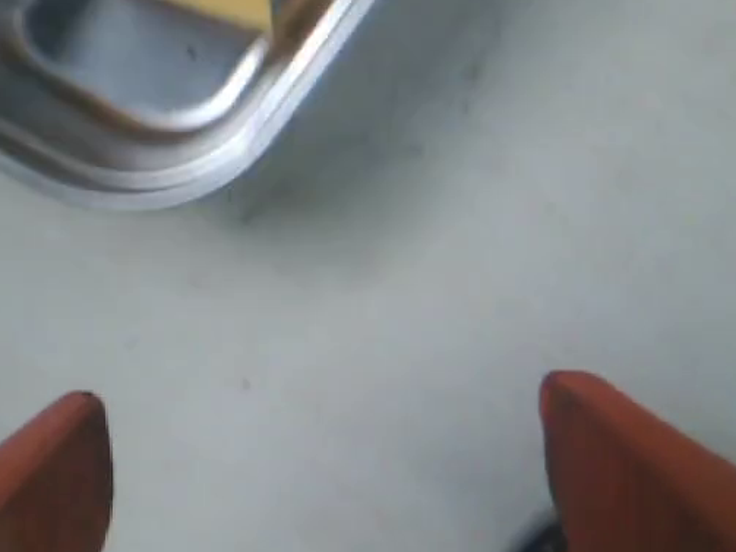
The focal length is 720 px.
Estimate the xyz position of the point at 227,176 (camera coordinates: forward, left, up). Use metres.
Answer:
(0.160, 0.032, 0.022)

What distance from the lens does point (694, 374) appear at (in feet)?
0.830

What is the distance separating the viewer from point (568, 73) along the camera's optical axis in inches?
8.68

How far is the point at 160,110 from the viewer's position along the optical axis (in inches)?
8.26

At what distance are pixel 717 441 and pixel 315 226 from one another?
15.9 cm

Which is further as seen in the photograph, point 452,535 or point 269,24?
point 452,535

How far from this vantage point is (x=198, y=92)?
8.25 inches

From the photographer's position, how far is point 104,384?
232 mm

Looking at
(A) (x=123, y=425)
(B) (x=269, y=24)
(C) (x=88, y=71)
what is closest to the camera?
(B) (x=269, y=24)

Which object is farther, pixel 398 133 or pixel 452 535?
pixel 452 535

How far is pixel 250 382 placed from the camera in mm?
238

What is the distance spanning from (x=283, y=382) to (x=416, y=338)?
46 mm

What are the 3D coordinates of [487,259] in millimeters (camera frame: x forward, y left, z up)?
(234, -38, 5)

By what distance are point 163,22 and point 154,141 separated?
3.4cm

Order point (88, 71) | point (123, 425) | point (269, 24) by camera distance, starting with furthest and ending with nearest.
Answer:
point (123, 425) → point (88, 71) → point (269, 24)

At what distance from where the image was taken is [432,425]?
249mm

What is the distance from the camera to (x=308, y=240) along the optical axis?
0.742 feet

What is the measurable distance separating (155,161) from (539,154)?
11.6 centimetres

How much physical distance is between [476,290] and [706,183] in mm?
79

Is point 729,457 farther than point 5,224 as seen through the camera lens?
Yes

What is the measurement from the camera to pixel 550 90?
0.726ft

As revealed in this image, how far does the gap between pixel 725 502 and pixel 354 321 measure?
160mm

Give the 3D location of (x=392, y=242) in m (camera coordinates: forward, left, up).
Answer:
(0.229, -0.008, 0.011)
